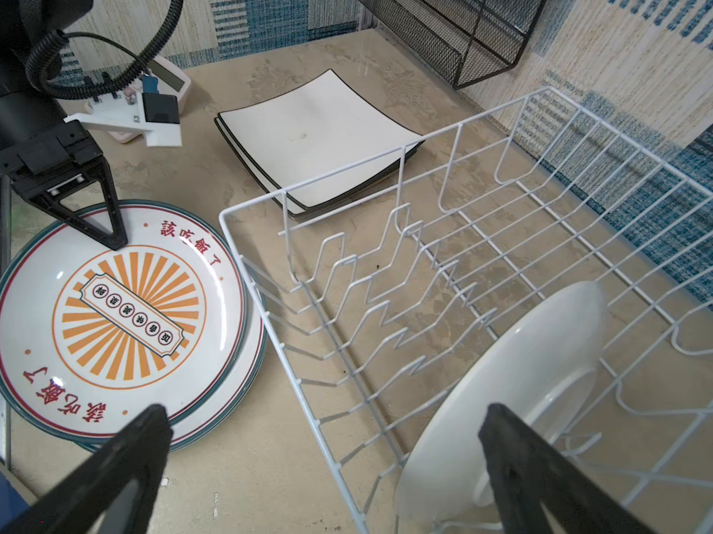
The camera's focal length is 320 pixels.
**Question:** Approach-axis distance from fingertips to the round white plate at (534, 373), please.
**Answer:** Estimated 62 mm.

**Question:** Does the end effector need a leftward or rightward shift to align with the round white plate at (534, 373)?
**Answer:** Right.

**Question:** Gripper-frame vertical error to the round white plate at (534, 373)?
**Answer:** It's 48 mm down in the gripper's frame.

